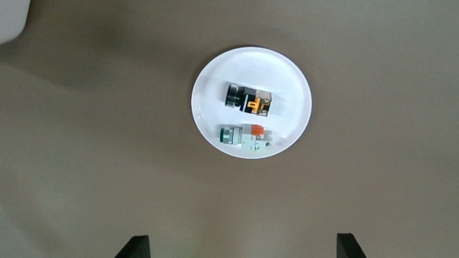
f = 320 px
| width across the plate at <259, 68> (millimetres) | 184 |
